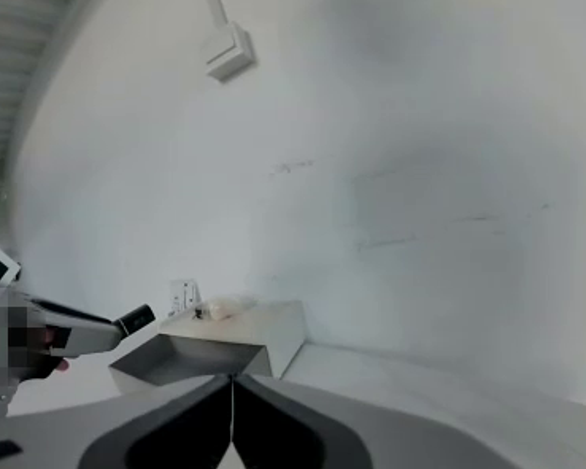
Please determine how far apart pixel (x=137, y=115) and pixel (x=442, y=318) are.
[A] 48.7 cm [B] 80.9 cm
[B]

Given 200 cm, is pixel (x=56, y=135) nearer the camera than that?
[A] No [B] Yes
[B]

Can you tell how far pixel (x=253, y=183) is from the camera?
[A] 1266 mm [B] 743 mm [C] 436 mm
[C]

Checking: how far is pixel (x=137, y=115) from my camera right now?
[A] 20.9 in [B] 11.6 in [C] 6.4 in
[A]

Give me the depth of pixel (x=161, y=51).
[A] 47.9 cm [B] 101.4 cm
[A]

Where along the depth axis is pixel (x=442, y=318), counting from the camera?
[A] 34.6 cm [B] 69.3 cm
[A]

